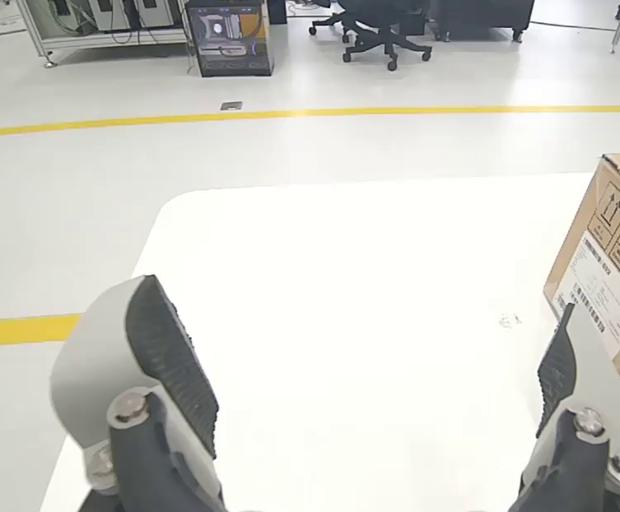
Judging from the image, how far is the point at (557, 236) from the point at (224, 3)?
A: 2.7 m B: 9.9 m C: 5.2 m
A
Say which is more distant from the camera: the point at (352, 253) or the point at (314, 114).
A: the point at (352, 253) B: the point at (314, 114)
B
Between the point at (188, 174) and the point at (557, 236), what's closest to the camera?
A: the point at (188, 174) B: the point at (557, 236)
B
